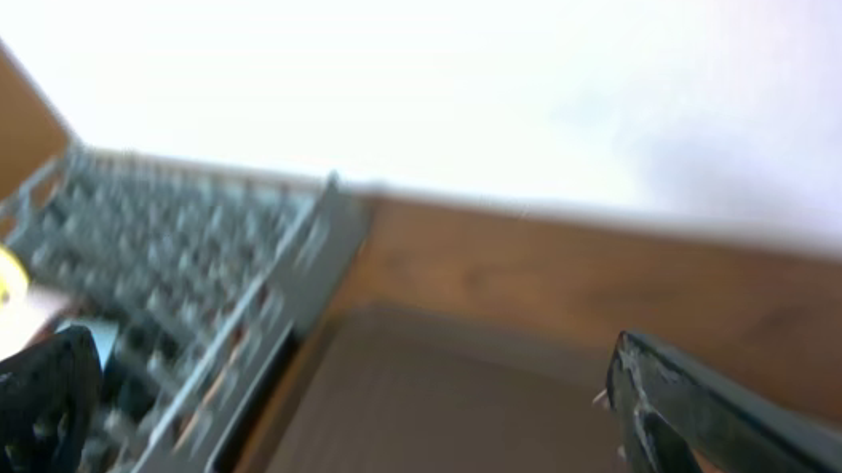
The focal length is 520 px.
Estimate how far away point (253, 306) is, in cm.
46.9
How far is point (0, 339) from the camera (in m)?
0.495
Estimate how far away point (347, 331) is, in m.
0.518
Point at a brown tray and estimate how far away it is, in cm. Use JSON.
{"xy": [432, 393], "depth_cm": 44.6}
